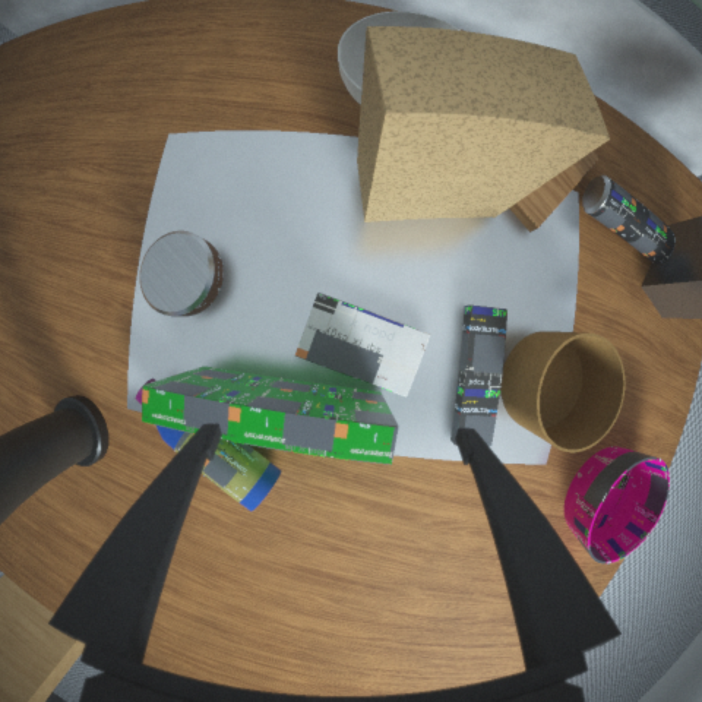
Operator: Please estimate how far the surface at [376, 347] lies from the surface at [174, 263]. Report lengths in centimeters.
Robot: 21.0 cm
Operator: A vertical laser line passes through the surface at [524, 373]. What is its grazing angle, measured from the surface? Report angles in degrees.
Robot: 0 deg
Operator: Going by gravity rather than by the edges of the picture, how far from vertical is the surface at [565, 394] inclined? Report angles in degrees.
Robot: 90 deg
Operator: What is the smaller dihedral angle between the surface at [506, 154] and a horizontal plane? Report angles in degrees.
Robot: 90 deg
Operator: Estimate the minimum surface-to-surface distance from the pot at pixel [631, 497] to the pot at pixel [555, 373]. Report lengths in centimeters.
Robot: 7.1 cm
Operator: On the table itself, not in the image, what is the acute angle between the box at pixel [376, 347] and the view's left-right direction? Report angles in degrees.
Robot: 20 deg
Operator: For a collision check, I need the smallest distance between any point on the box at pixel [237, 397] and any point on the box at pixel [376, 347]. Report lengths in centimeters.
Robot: 0.6 cm
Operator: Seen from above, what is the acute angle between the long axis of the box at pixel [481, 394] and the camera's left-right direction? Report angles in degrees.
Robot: 86 deg
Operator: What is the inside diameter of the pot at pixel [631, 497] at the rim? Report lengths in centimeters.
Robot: 13.9 cm
